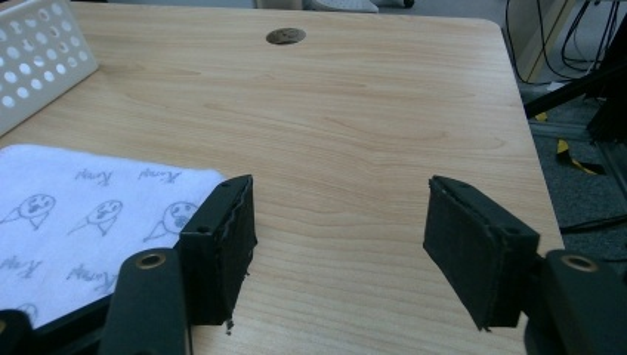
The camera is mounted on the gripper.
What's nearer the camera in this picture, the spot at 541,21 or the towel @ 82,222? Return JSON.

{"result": "towel @ 82,222"}

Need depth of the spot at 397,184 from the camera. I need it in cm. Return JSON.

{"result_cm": 21.7}

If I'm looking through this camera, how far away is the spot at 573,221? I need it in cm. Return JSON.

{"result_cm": 87.2}

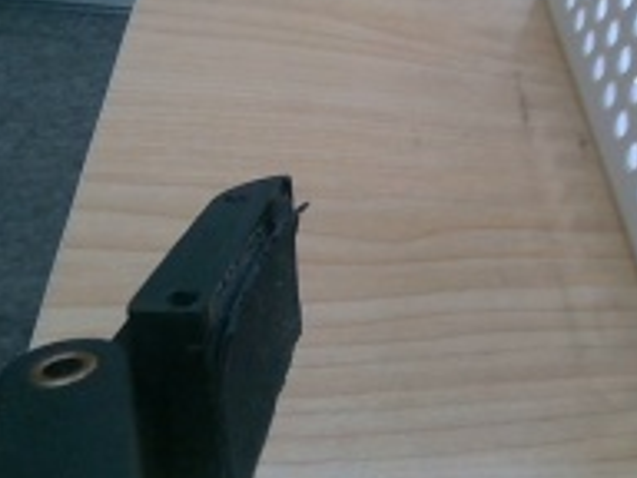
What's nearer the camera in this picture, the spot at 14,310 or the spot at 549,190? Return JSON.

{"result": "spot at 549,190"}

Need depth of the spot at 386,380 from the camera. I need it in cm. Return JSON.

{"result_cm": 19.2}

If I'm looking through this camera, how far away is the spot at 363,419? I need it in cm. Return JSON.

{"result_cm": 18.5}

